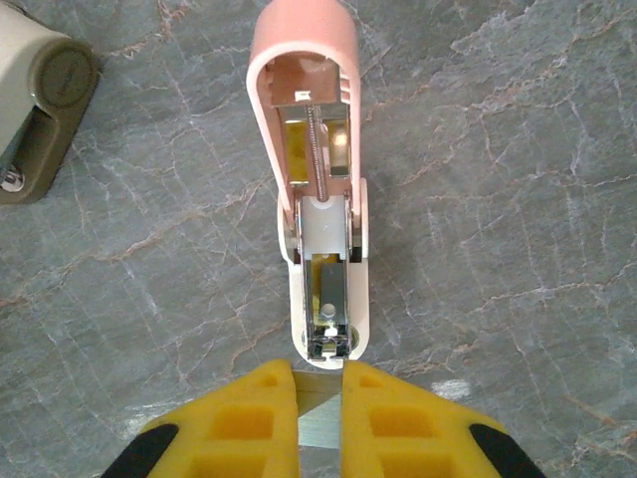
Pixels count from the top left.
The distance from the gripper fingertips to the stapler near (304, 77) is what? roughly 2.7in
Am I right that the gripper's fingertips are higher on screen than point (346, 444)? yes
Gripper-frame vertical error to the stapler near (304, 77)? 2.6in up
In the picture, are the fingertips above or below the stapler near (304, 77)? below
